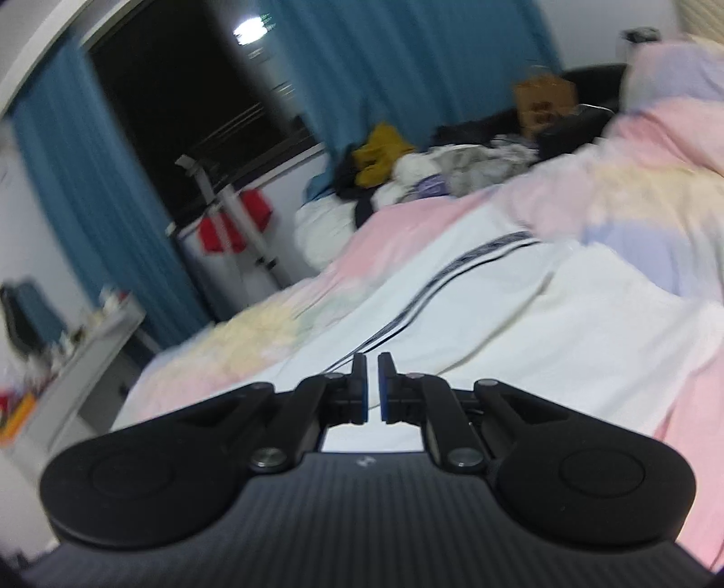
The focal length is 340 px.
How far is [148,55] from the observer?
1401mm

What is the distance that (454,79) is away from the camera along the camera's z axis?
56.64 inches

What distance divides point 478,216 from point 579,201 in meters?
0.188

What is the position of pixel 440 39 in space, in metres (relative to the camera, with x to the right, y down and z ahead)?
(0.350, -1.244, 1.352)

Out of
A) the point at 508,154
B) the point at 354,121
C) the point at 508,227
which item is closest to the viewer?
the point at 508,227

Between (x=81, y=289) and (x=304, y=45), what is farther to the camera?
(x=81, y=289)

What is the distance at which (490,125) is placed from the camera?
4.564 ft

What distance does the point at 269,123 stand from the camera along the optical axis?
171.8 centimetres

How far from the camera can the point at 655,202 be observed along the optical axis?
1.268 feet

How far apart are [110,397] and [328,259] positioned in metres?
1.761

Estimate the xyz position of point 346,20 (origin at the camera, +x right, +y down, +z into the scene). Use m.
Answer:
(-0.122, -1.314, 1.293)

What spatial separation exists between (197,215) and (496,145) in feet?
5.254

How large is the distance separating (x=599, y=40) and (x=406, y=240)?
1.598 m

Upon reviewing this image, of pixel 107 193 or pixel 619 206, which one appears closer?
pixel 619 206

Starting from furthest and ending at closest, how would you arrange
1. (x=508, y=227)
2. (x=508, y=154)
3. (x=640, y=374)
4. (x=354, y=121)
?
(x=354, y=121) → (x=508, y=154) → (x=508, y=227) → (x=640, y=374)

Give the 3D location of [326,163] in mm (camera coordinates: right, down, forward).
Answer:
(-210, -570, 1502)

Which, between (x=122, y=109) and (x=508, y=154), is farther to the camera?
(x=122, y=109)

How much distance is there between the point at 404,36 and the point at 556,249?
1.536m

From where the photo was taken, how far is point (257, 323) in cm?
63.8

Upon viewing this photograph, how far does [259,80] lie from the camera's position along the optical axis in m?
1.605

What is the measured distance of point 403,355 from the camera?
388mm

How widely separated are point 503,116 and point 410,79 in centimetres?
48.9

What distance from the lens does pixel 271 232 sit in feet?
5.847
